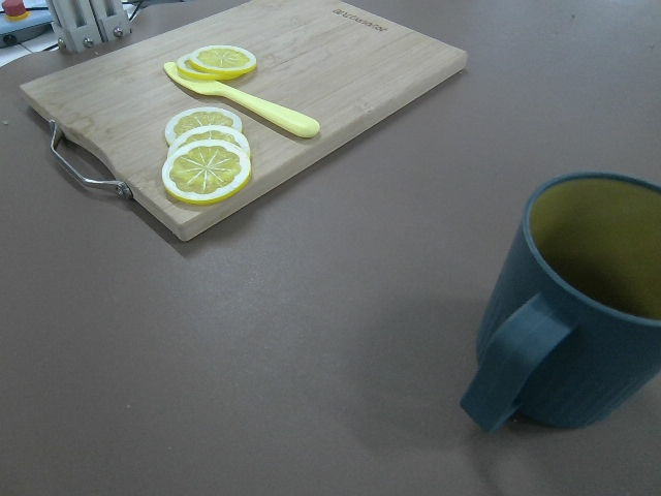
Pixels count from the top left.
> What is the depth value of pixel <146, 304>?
11.0 in.
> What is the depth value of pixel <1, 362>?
10.0 in.
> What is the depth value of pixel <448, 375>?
10.0 in.
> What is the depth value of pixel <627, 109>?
16.9 in.
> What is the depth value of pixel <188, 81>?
16.0 in.
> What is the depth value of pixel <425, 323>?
10.8 in.
